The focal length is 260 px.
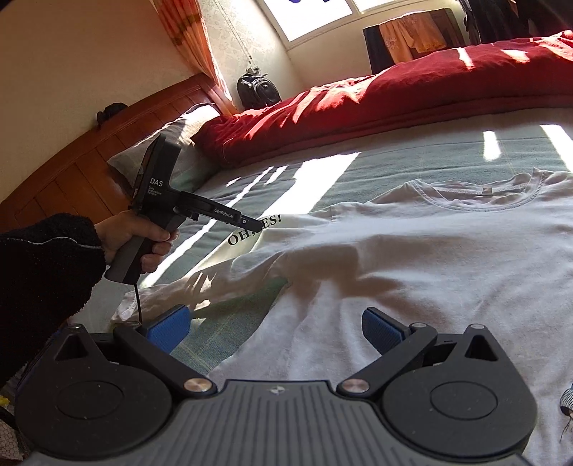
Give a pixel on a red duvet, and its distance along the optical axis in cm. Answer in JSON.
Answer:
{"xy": [394, 104], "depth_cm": 56.5}

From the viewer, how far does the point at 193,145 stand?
117.0 centimetres

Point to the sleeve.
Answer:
(251, 233)

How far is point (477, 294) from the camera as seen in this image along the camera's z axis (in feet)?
0.569

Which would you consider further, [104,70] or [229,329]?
[104,70]

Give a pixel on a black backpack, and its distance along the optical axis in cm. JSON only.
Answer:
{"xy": [258, 88], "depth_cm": 164.0}

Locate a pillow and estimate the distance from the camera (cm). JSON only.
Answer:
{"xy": [194, 158], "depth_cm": 116.5}

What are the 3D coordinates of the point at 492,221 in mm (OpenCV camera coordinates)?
(232, -26, 218)

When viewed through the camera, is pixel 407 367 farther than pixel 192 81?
No

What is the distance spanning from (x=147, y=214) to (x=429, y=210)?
1.122ft

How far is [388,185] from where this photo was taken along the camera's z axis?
0.398 m

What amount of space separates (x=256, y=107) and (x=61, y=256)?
1.744 m

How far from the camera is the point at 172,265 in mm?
545

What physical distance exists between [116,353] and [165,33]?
191.1 centimetres

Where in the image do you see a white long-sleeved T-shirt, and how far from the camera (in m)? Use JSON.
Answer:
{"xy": [412, 258], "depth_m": 0.243}

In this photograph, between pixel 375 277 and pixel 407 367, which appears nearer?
pixel 407 367

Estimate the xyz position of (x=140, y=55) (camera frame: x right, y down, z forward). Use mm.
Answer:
(-798, -1107, 1102)

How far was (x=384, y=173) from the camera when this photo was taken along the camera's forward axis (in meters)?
0.439

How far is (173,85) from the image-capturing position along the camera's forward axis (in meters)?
1.278

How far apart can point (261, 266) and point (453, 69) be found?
2.149 ft

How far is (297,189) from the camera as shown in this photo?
1.864 ft

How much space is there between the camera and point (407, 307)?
0.678 ft
